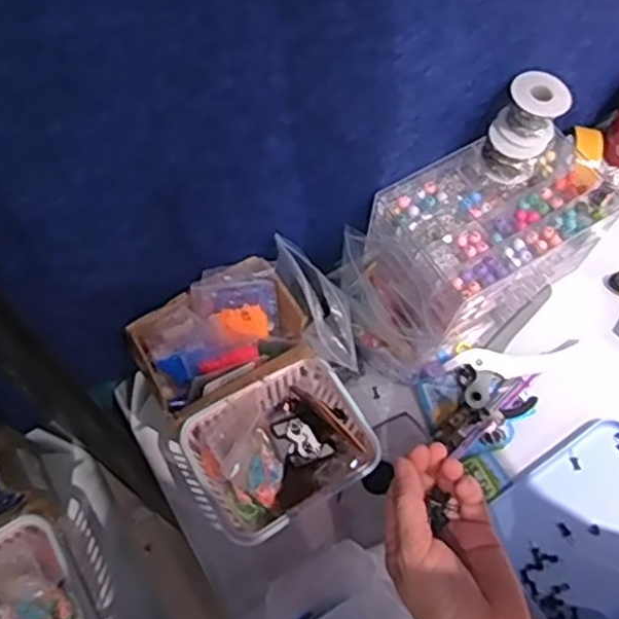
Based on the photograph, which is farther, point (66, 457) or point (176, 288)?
point (66, 457)

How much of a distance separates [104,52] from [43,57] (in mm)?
33

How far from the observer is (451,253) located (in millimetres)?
705

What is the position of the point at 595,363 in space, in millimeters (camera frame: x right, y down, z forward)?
(313, 58, 788)

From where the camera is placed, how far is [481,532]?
481 millimetres

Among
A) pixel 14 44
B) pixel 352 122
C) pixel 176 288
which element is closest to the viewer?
pixel 14 44

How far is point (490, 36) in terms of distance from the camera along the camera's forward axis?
58.0 cm

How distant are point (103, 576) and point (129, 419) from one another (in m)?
0.153

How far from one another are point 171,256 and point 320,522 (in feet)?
1.033

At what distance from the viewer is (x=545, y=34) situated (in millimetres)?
625

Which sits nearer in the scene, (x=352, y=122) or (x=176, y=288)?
(x=352, y=122)

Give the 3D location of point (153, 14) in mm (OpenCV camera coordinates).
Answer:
(-84, -160, 376)

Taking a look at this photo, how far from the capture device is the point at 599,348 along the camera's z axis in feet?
2.642

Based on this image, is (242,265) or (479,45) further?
(242,265)

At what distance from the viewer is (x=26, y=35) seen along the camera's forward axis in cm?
34.3

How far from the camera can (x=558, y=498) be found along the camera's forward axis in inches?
28.61

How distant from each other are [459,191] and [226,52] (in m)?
0.366

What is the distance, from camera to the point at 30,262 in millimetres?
500

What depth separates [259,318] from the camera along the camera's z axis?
2.171 ft

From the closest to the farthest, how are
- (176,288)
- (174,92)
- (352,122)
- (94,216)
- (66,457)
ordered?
1. (174,92)
2. (94,216)
3. (352,122)
4. (176,288)
5. (66,457)

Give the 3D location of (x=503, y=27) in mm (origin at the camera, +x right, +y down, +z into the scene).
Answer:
(161, -234, 578)

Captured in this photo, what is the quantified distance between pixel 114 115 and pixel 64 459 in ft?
1.415

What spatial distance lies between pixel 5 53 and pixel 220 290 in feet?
1.073
